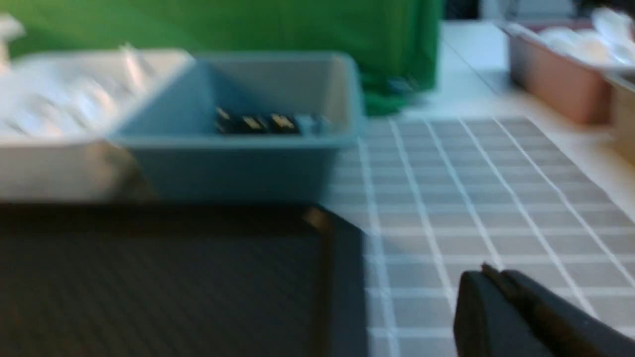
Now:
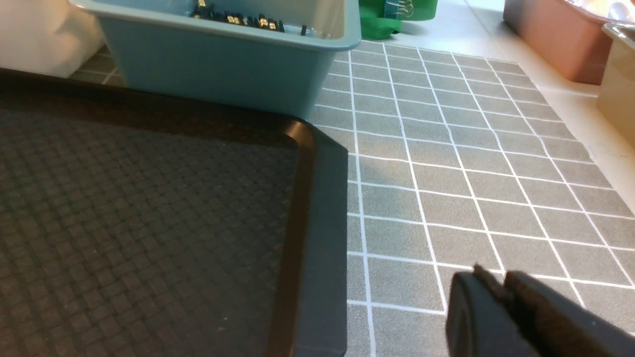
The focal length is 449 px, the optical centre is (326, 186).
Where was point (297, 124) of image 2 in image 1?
[315, 210]
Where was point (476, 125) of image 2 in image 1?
[491, 184]
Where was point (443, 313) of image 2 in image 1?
out of view
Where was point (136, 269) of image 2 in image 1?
out of view
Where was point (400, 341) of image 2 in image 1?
out of view
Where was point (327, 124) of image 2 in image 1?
[345, 206]
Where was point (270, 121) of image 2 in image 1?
[291, 212]
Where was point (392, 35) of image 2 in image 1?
[398, 109]
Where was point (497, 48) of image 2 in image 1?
[505, 105]
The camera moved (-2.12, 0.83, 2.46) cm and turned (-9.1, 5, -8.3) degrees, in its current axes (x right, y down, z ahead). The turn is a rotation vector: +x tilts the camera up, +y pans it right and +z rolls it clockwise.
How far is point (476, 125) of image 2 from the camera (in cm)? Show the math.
Same point in image 1: (491, 184)
Lens distortion: small
Without the rotation = (491, 184) rotated by (9.1, -5, 8.3) degrees = (453, 134)
Disparity in x = 453 - 476 = -23 px
Pixels from centre = 453 - 326 = 127 px
Depth = (focal length * move right - pixels from centre * move ahead) / disparity = (449 * (-2.12) - 127 * 2.46) / (-23) = (-951.88 - 312.42) / (-23) = -1264.3 / (-23) = 55.0 cm
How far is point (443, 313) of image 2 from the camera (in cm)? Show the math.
Same point in image 1: out of view, so can't triangulate
Estimated depth ~ 29.9 cm
